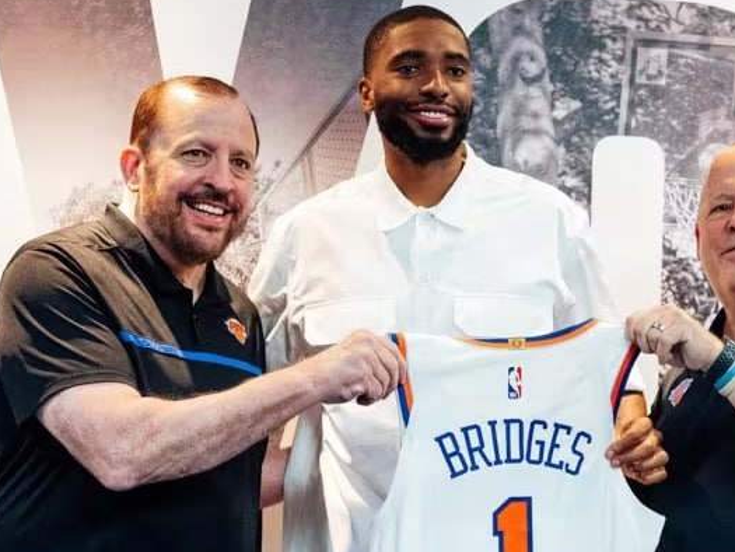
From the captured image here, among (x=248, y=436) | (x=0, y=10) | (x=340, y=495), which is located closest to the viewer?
(x=248, y=436)

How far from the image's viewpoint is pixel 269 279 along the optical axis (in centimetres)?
231

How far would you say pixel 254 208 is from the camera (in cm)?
262

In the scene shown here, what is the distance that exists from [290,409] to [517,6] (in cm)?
151

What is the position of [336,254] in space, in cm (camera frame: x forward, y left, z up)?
(221, 7, 5)

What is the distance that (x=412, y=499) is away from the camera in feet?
5.78

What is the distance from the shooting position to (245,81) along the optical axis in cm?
262

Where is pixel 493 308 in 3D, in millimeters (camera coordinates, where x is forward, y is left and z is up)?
(2109, -271, -71)

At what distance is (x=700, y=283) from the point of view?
2.71 meters

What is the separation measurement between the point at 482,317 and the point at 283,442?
0.79 metres

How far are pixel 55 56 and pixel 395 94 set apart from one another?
38.3 inches

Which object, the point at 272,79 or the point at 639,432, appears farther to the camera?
the point at 272,79

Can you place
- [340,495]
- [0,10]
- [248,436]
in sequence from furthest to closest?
[0,10], [340,495], [248,436]

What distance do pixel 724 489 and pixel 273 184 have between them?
1.36 m

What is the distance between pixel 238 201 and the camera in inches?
77.7

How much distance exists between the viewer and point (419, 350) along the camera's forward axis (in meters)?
1.78

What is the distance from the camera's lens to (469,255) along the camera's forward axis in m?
2.16

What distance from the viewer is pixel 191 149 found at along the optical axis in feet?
6.33

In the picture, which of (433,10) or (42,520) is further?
(433,10)

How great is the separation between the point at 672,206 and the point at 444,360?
3.95 feet

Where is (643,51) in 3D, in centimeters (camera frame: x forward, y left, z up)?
(271, -75, 61)

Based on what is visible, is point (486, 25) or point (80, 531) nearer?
point (80, 531)

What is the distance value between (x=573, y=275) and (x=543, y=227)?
0.13 metres
